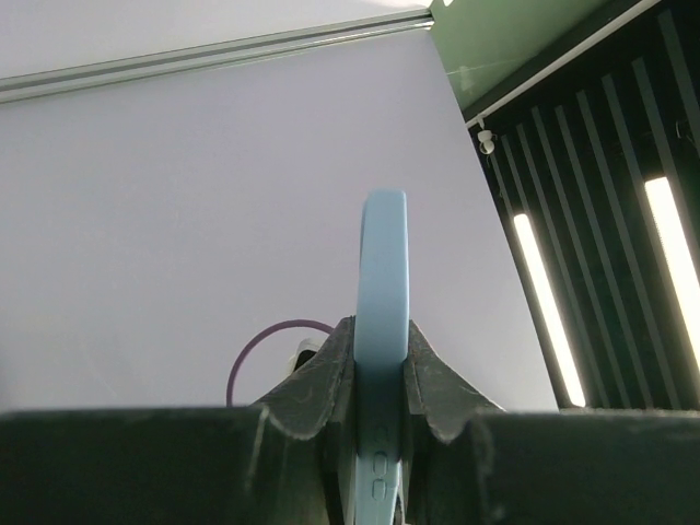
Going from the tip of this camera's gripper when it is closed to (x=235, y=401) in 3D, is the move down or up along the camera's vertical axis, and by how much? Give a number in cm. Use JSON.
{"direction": "down", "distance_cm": 22.6}

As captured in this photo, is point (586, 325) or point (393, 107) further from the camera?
point (586, 325)

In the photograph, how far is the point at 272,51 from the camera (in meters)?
0.89

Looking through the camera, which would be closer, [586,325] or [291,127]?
[291,127]

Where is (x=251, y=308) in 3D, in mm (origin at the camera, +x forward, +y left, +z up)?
(860, 175, -84)

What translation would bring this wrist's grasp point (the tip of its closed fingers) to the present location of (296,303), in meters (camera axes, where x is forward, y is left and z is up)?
(0.731, 0.106, -0.056)

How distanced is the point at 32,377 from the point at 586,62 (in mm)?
2230

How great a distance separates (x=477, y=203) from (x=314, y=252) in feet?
1.19

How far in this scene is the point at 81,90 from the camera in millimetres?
820

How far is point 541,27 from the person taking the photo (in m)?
1.87

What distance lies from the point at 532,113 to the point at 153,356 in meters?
2.23

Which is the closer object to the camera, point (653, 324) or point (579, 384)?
point (653, 324)

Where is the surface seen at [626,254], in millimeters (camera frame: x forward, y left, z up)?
(2132, -1316, 39)

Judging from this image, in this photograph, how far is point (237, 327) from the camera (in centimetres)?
85.4

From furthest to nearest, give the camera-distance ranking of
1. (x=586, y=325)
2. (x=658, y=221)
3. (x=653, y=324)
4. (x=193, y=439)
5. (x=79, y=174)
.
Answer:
(x=586, y=325) > (x=653, y=324) > (x=658, y=221) > (x=79, y=174) > (x=193, y=439)

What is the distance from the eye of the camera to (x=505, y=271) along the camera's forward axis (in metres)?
0.98

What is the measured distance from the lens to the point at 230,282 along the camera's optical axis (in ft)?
2.81

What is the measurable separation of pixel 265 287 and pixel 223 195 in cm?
18.1

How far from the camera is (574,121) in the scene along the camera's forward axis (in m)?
2.17

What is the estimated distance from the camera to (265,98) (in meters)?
0.89

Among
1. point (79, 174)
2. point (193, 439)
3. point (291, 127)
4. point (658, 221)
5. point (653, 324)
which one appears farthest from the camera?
point (653, 324)

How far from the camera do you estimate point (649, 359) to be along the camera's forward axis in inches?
85.89

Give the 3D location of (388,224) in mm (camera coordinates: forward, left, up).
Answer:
(127, -11, 10)

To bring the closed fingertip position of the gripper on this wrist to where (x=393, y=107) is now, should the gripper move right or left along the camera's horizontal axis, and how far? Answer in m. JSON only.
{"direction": "right", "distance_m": 0.080}

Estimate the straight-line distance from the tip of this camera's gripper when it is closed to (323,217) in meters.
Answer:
0.76

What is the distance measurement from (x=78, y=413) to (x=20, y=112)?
94.9 centimetres

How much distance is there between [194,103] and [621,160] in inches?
75.97
